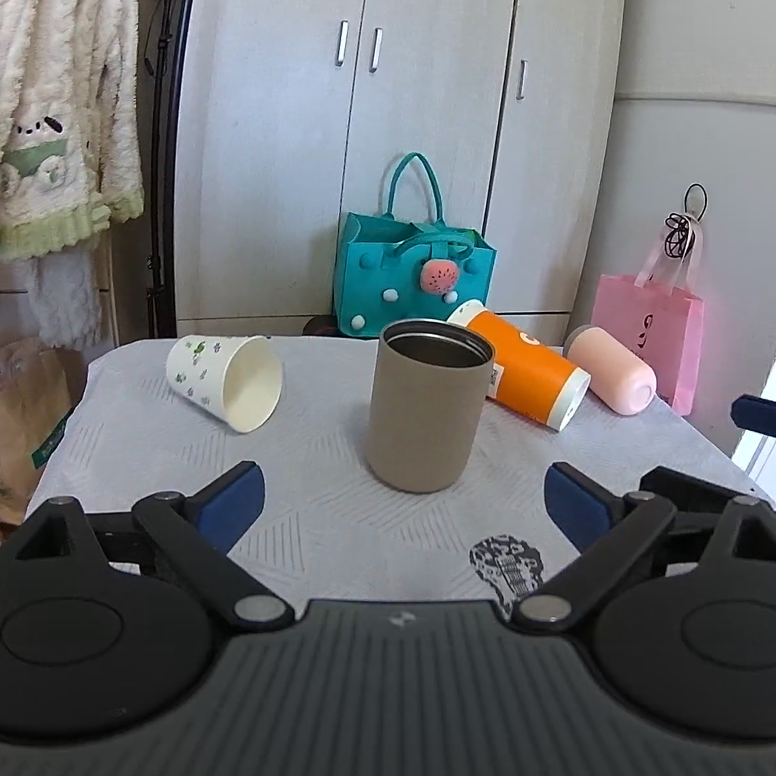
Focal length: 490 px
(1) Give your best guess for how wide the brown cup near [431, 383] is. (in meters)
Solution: Approximately 0.069 meters.
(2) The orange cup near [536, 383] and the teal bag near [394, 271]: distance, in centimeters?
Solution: Close to 49.9 centimeters.
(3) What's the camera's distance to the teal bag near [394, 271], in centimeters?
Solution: Close to 86.0 centimeters.
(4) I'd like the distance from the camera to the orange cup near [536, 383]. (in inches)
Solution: Roughly 16.1 inches.
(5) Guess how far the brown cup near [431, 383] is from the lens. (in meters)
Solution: Maybe 0.282 meters.
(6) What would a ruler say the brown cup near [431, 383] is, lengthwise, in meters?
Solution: Roughly 0.116 meters at its longest.
